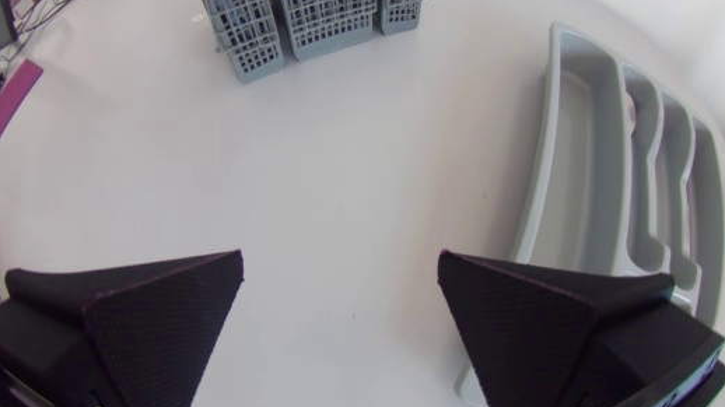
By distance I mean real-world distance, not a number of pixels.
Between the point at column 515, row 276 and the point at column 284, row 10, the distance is 27.2cm.
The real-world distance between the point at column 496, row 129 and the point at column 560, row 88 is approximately 11.4cm.
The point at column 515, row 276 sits 6.6cm from the camera.
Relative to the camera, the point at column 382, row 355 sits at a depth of 20.4cm.
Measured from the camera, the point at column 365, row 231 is 23.7cm away.
